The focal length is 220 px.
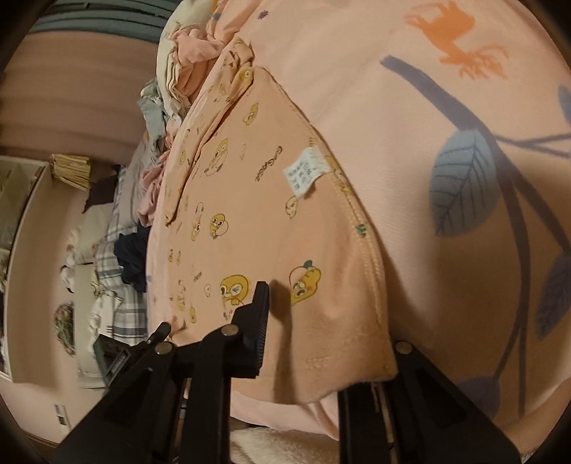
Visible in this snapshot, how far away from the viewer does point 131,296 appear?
0.73m

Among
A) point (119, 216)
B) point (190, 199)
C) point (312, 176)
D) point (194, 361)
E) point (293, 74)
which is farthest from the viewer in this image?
point (119, 216)

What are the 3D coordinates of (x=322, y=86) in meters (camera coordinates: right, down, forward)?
(0.022, -0.091, 0.112)

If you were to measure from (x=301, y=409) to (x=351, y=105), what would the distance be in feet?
0.55

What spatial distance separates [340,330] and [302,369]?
2.6cm

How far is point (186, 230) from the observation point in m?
0.29

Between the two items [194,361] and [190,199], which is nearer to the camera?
[194,361]

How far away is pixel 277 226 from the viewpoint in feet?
0.41

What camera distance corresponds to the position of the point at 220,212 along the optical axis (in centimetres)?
18.9

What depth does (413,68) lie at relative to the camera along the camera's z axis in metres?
0.07

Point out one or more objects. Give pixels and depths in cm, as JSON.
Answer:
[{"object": "bedspread", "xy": [392, 107], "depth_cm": 7.7}, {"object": "white care label", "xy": [307, 175], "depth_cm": 10.9}]

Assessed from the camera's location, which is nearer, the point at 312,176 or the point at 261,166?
the point at 312,176

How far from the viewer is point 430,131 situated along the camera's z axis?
0.06 m

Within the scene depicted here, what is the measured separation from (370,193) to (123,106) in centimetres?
170.1

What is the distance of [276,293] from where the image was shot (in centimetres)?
11.5

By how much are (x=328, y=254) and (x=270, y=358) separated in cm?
6.5

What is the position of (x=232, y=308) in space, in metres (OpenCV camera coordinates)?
(-0.039, 0.054, 0.150)

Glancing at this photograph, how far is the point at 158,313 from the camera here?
1.502 ft
